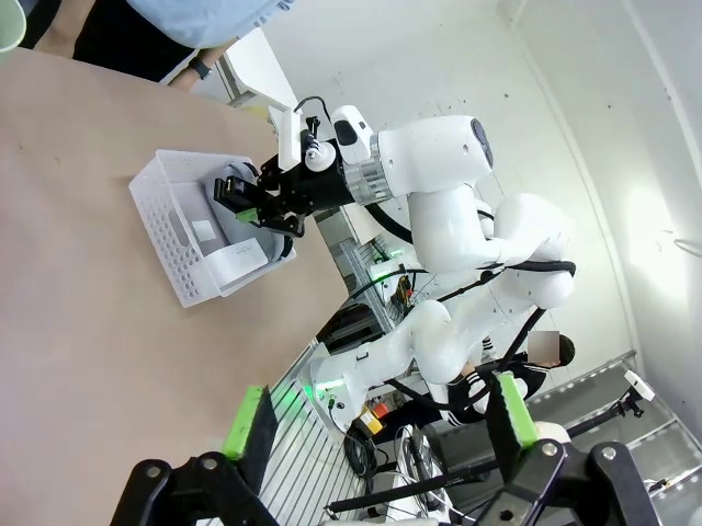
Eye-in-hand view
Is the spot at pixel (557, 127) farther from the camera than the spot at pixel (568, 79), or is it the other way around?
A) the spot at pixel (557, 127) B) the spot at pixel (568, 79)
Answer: A
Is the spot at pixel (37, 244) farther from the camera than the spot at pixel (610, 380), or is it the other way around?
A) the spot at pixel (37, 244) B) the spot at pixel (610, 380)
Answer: B
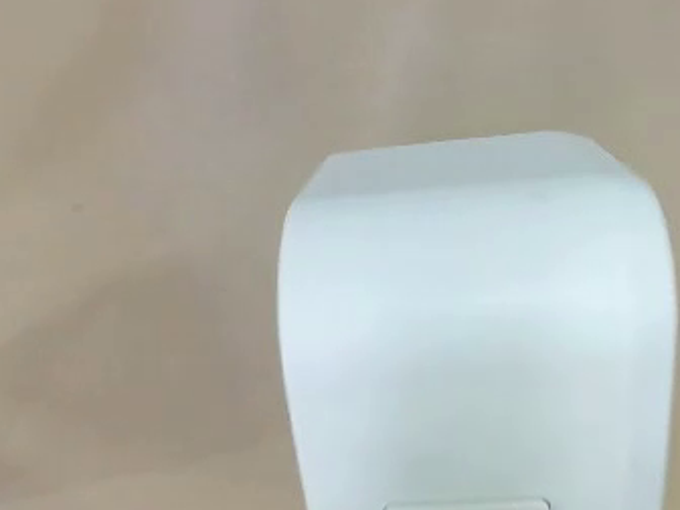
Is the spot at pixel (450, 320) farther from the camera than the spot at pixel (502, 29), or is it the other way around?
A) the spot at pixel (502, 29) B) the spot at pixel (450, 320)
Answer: A
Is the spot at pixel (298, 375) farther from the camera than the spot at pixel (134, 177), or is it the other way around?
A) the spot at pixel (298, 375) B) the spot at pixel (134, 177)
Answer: B
